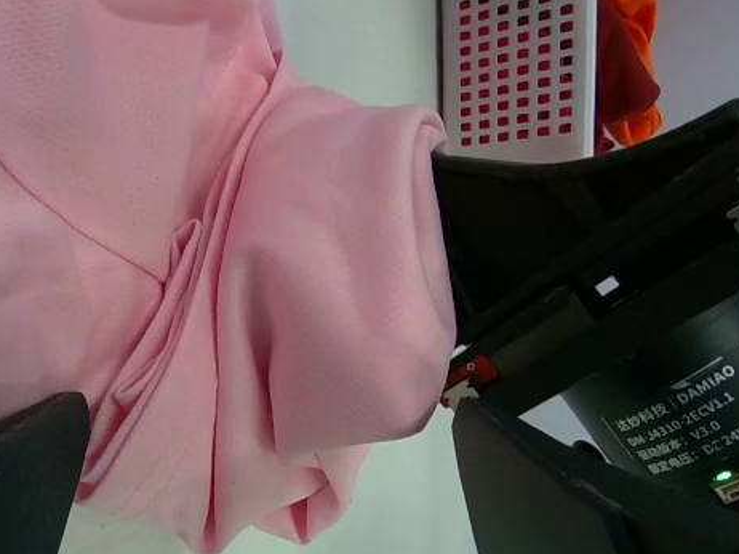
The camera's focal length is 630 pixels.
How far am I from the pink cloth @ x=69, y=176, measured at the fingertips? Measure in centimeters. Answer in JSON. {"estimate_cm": 6.9}
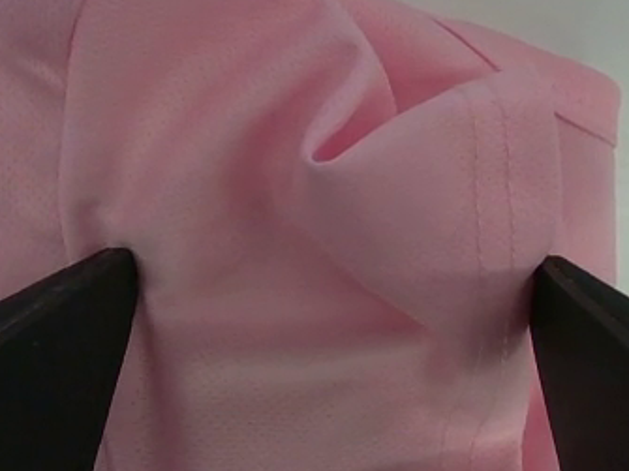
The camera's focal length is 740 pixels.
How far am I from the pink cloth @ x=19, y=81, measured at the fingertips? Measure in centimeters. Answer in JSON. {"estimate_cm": 6.9}
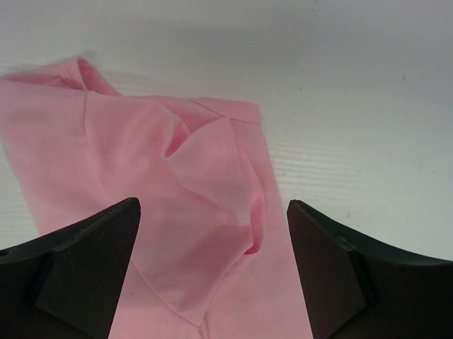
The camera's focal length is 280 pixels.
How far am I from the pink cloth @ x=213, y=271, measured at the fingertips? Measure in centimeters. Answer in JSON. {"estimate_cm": 8.9}
